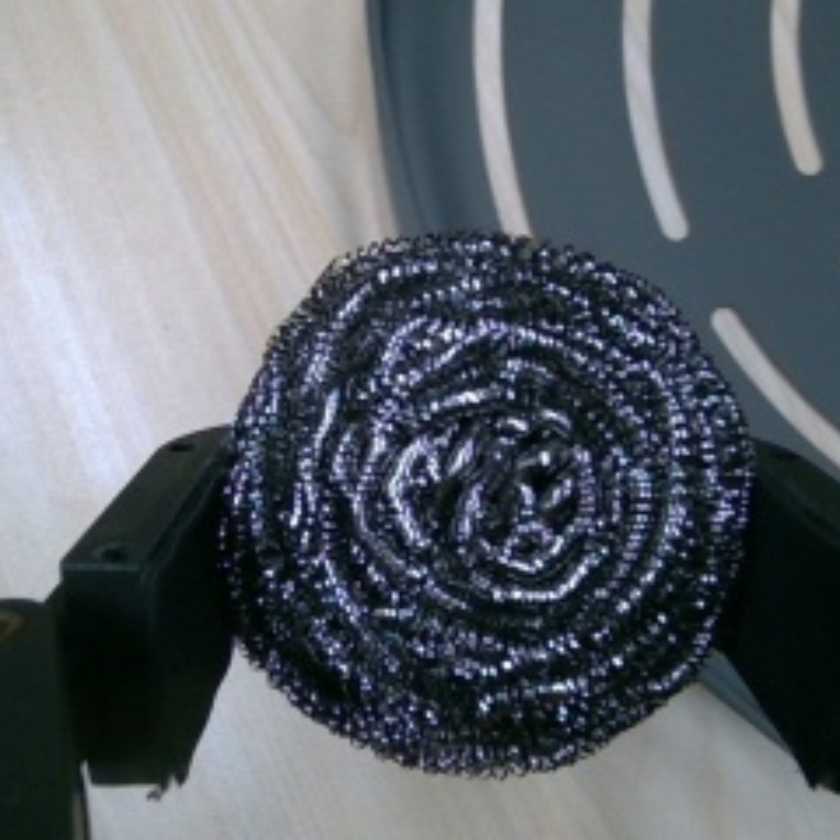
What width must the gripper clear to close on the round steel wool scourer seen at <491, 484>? 4.8 cm.
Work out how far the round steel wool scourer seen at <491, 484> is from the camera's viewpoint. 6.5 cm.
